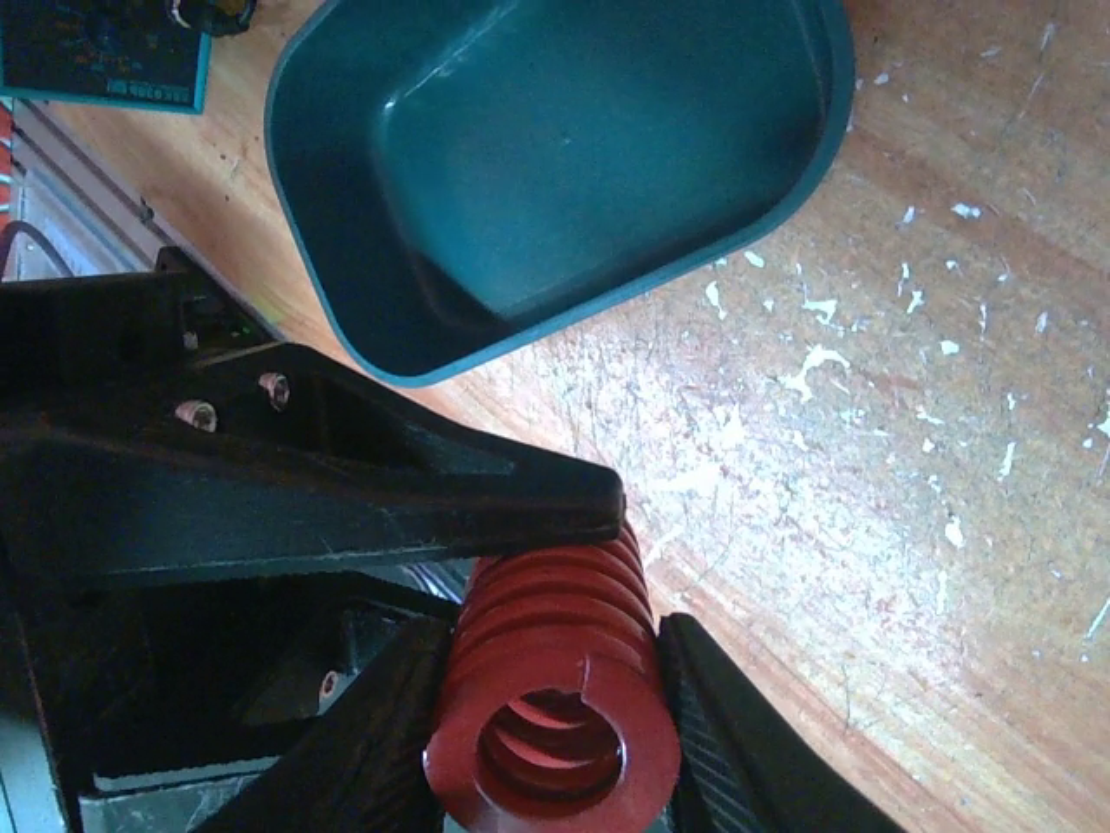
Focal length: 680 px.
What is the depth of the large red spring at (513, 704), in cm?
7.7
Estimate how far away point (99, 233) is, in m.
0.535
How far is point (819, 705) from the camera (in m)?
0.315
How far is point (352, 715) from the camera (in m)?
0.064
